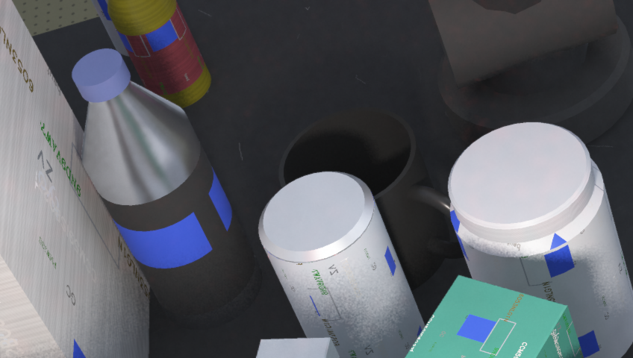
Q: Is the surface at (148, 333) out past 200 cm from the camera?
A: No
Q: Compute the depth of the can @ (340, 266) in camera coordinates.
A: 96.2 cm
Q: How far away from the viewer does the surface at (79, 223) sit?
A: 103.8 cm
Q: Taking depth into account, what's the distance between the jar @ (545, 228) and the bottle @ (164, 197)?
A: 23.6 cm
